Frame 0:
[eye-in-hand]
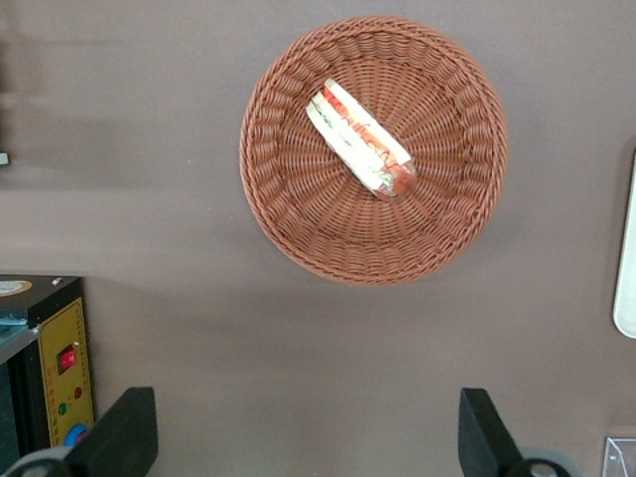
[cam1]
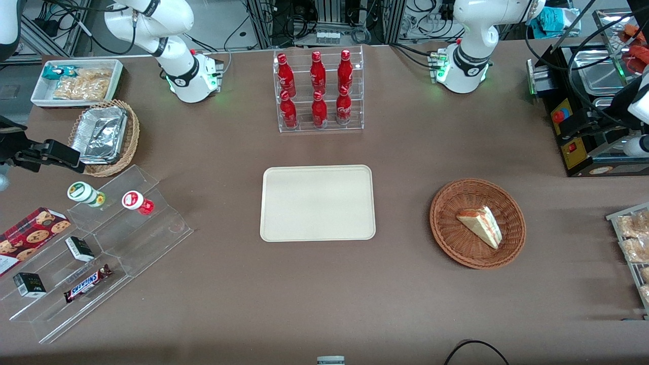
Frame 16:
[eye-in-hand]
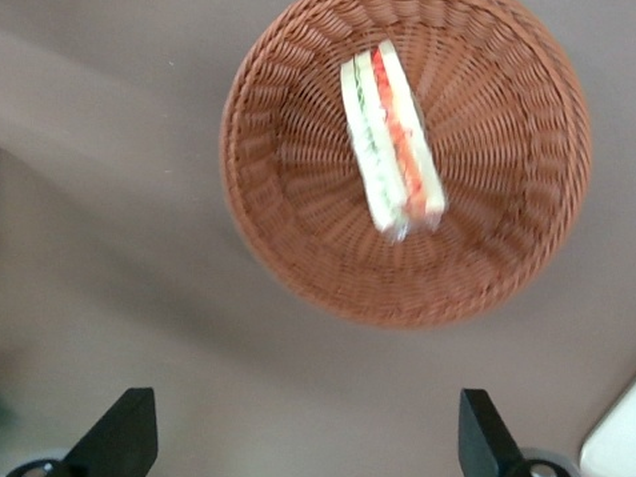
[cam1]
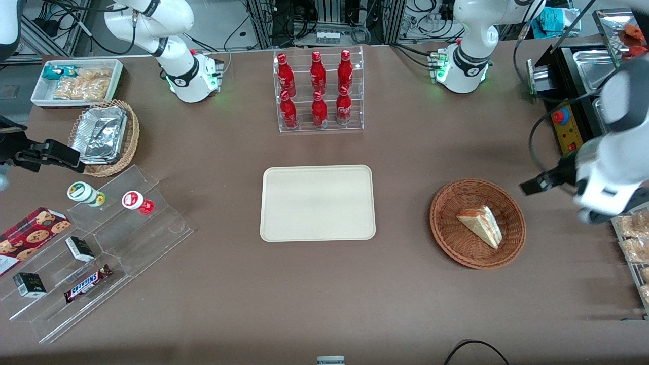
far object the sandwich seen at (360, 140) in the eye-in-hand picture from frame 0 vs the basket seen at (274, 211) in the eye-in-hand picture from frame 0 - The basket
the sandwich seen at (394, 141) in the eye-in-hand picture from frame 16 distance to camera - 36 cm
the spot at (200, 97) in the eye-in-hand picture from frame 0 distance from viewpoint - 61 cm
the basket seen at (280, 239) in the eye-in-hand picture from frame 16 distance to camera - 47 cm
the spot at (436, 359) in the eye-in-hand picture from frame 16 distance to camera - 53 cm
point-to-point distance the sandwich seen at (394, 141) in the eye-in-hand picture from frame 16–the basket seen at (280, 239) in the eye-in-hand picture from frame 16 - 16 cm
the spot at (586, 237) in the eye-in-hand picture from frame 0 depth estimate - 62 cm
